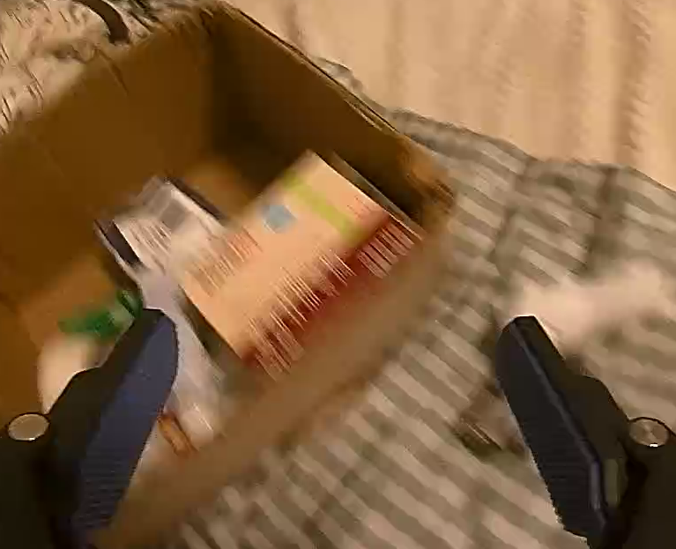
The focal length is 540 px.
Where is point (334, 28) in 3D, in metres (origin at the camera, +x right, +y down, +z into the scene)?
(-0.004, -0.272, 0.562)

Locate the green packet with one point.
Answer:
(92,321)

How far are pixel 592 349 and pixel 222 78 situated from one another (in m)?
0.318

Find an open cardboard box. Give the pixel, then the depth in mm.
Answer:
(58,158), 334 mm

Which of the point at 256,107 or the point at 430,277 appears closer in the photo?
the point at 430,277

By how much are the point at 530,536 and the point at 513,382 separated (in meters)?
0.196

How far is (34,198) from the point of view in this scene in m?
0.341

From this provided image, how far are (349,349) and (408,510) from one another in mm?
103

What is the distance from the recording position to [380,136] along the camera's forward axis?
272 mm

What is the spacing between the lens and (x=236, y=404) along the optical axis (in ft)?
0.735

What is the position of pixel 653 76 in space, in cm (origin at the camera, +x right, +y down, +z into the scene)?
(25.1, -14.6, 35.6)

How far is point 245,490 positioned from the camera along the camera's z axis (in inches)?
12.64

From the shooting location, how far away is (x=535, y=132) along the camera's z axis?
0.407 metres

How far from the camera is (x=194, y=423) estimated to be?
280mm

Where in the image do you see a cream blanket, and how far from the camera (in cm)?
[649, 42], 36.5 cm

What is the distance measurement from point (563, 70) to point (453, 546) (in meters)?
0.372

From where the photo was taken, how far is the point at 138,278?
14.06 inches

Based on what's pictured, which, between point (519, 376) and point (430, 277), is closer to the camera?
point (519, 376)

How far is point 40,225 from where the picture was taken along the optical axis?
0.359 metres

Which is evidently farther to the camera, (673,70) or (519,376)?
(673,70)
